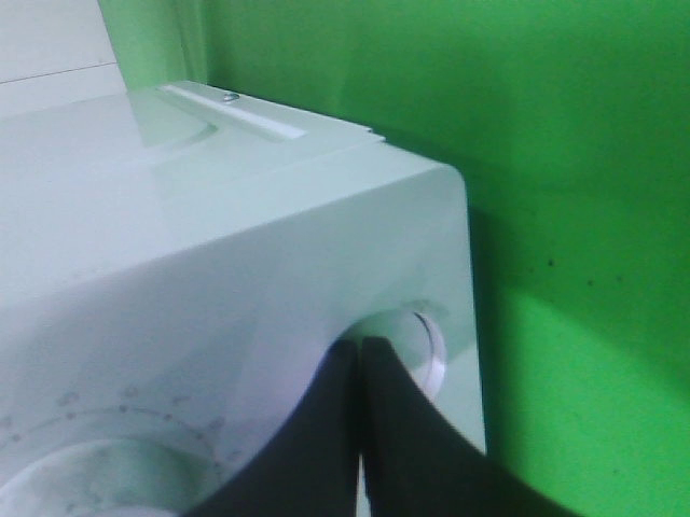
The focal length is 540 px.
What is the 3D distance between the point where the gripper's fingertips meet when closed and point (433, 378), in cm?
2.2

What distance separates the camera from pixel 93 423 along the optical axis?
92 millimetres

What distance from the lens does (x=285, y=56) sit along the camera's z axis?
0.230m

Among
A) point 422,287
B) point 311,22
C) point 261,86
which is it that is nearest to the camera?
point 422,287

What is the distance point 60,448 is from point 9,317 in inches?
0.97

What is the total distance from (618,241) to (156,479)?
0.095 meters

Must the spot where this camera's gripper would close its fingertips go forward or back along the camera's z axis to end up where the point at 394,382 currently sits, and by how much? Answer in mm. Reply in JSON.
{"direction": "back", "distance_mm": 24}

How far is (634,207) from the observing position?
0.328 feet

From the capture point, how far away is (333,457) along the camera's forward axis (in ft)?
0.246

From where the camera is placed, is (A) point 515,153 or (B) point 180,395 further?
(A) point 515,153

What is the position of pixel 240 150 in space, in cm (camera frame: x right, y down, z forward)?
(-3.0, -2.5, 15.3)

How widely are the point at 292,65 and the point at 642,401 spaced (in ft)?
0.577

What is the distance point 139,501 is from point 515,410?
0.103 meters

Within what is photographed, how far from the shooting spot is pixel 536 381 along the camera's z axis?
139mm

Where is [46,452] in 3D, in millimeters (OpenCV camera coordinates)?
(-49, 35, 90)

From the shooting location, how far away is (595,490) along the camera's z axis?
0.132m

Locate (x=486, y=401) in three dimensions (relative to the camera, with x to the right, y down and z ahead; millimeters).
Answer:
(42, 49, 162)

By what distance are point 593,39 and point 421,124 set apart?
0.194 ft

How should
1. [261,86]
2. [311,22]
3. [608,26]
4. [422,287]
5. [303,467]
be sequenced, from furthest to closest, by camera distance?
[261,86] > [311,22] > [422,287] > [608,26] > [303,467]

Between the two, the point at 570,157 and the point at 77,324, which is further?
the point at 570,157

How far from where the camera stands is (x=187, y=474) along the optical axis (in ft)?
0.328

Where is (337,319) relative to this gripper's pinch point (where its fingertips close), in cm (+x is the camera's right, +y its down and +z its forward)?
(-0.2, -1.5, -0.9)

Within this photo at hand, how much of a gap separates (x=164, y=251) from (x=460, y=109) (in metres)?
0.079

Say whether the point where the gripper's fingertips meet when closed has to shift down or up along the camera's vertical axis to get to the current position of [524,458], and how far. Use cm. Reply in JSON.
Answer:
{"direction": "down", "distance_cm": 3.1}

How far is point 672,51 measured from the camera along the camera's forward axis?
86 mm

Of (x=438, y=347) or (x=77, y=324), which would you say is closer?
(x=77, y=324)

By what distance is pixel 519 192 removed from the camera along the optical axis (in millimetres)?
124
